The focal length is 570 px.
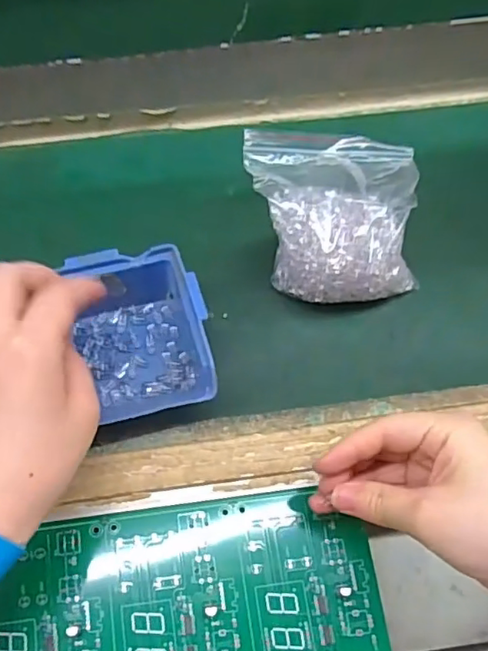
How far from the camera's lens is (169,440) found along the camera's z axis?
33.5 cm

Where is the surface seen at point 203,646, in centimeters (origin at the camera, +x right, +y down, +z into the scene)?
(-2.3, 17.8, 28.9)

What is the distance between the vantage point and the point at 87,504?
1.053ft

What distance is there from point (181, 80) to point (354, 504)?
306mm

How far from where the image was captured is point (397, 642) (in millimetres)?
393

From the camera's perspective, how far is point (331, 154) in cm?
39.8

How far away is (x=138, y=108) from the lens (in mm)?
444

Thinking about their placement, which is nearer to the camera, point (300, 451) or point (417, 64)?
point (300, 451)

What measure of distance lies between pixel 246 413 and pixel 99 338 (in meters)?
0.105

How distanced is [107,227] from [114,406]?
145 millimetres

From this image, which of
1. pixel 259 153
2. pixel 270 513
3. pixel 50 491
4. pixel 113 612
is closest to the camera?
pixel 50 491

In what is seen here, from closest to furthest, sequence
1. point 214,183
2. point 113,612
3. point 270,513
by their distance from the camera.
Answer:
point 113,612 < point 270,513 < point 214,183

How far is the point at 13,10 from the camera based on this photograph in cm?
166.0

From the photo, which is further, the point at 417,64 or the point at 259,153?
the point at 417,64

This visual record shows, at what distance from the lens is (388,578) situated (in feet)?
1.341

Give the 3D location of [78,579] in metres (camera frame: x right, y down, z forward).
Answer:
(-0.095, 0.145, 0.303)

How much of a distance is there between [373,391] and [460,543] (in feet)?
0.404

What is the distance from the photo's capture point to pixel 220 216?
431 mm

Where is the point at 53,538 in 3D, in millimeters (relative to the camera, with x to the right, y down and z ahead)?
(-111, 124, 312)

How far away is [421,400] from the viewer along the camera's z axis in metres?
0.357

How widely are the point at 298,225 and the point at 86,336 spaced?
14.5 centimetres

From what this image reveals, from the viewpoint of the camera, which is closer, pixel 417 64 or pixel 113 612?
pixel 113 612

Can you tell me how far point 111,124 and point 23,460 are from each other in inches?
11.10
